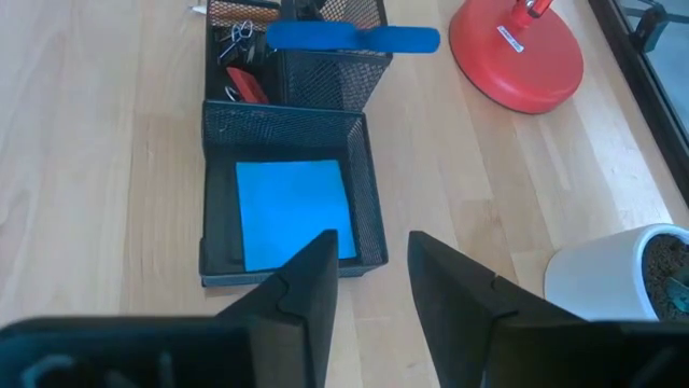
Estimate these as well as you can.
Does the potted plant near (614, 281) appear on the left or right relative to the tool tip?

Right

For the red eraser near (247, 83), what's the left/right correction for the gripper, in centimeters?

8.2 cm left

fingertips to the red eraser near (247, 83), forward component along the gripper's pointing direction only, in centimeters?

Approximately 17.4 cm

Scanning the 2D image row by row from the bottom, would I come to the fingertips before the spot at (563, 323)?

No

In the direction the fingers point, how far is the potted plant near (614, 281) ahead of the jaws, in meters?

Approximately 0.104 m

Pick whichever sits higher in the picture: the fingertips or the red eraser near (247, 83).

The red eraser near (247, 83)

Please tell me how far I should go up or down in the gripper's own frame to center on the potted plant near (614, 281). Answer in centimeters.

8.2 cm down

